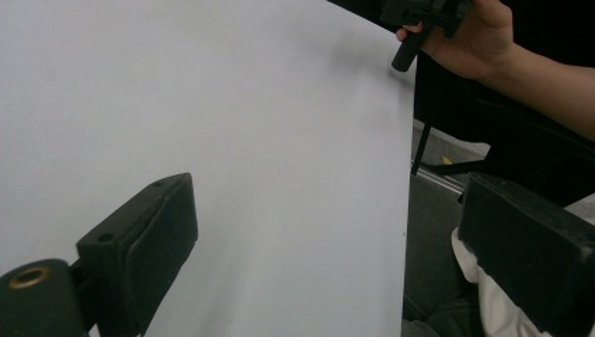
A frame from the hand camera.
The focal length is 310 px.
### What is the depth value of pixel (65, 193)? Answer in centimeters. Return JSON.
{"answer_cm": 17.4}

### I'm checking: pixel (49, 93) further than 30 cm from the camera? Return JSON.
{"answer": false}

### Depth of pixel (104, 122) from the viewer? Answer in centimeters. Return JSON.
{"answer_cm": 21.4}

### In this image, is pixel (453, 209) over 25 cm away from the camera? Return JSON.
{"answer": true}

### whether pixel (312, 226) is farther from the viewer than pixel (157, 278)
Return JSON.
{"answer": true}

